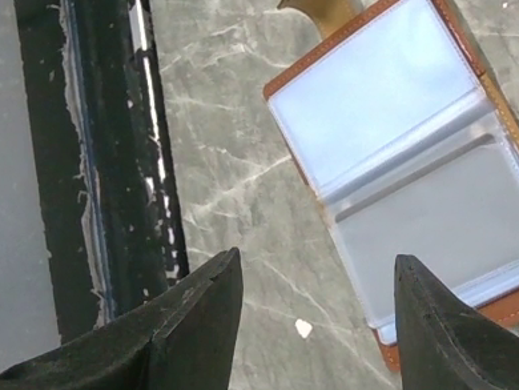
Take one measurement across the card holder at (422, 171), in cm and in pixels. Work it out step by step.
Physical span ≈ 9.9 cm
Edge pixels: (317, 196), (508, 109)
Span in pixels = √((508 − 317)² + (196 − 109)²) = 210 px
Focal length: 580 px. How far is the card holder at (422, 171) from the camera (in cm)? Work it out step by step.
Depth = focal length × physical span / span in pixels = 580 × 9.9 / 210 = 27.3 cm
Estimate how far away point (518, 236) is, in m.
0.239
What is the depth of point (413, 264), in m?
0.136
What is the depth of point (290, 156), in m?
0.296
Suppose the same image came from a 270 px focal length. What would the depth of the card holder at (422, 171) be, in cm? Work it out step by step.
Depth = focal length × physical span / span in pixels = 270 × 9.9 / 210 = 12.7 cm
